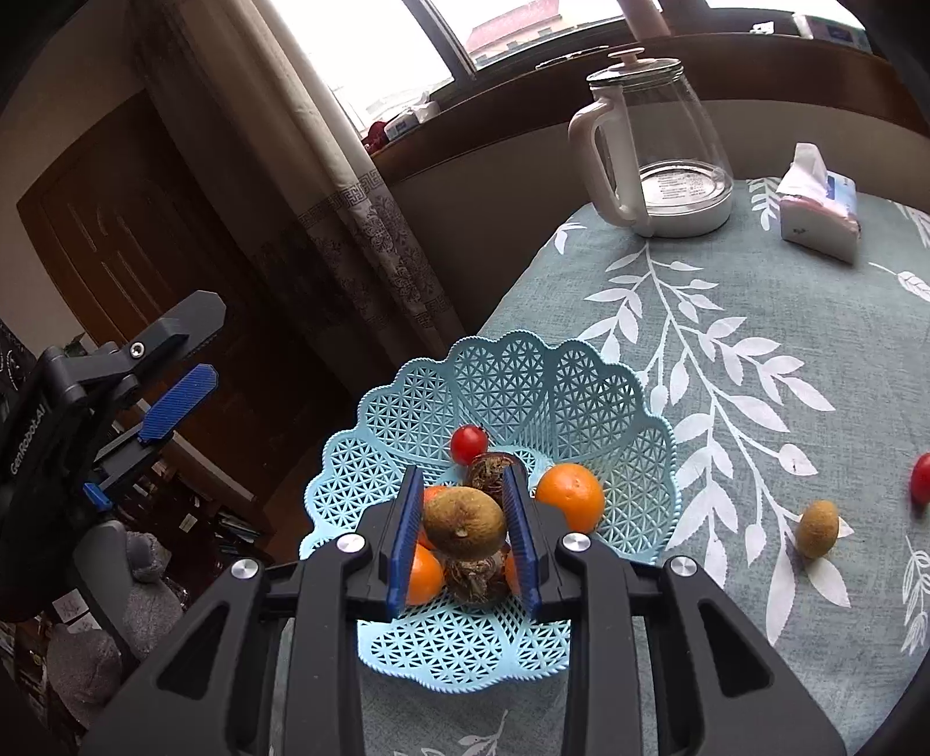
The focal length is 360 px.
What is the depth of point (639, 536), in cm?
14.3
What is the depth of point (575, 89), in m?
0.433
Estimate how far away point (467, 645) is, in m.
0.146
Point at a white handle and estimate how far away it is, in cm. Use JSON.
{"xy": [605, 114], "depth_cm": 23.7}
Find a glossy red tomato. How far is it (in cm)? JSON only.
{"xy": [469, 442], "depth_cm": 23.3}
